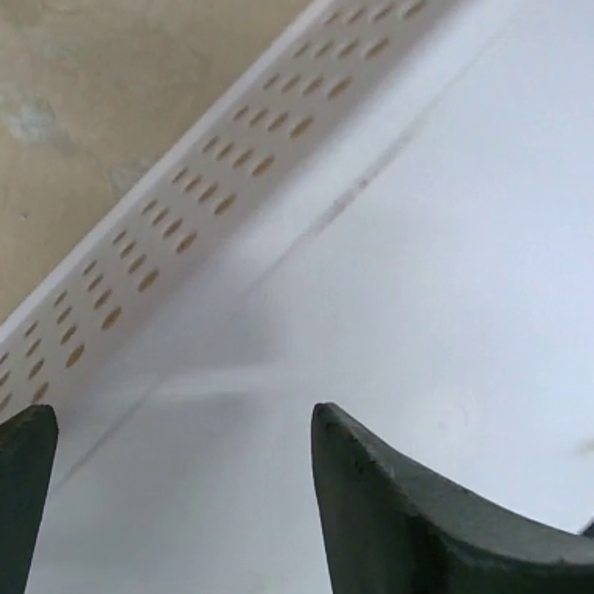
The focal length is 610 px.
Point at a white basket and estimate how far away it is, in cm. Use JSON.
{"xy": [432, 222], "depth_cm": 16.3}
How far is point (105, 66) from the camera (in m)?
0.203
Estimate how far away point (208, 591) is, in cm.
18.6
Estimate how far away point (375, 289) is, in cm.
16.5
